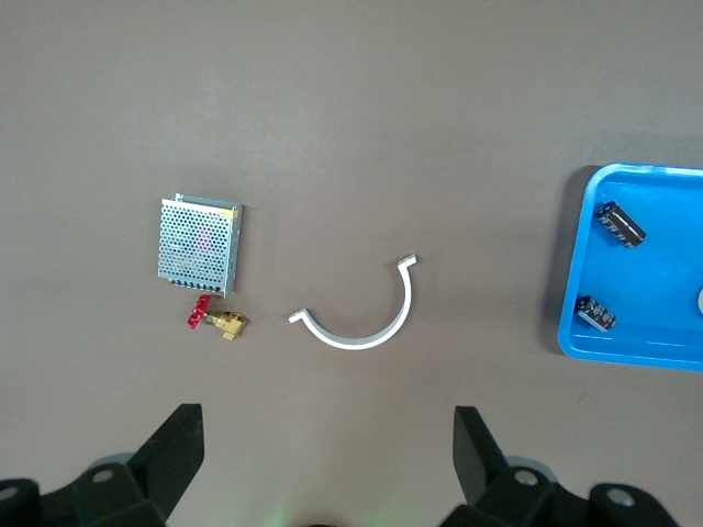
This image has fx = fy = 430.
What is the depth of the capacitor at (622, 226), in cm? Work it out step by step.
Actual span ≈ 6.7 cm
Edge pixels: (601, 206), (639, 243)
Apparent span = √((639 - 601)² + (243 - 206)²) = 53 px
Depth = focal length · actual span / apparent span = 430 · 6.7 / 53 = 54.4 cm
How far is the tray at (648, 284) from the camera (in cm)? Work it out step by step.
Actual span ≈ 26.2 cm
Edge pixels: (629, 363), (643, 166)
Apparent span = √((643 - 629)² + (363 - 166)²) = 197 px
Depth = focal length · actual span / apparent span = 430 · 26.2 / 197 = 57.2 cm
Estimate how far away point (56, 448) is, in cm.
70.8
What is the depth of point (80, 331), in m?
0.660
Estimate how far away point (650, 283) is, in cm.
58.1
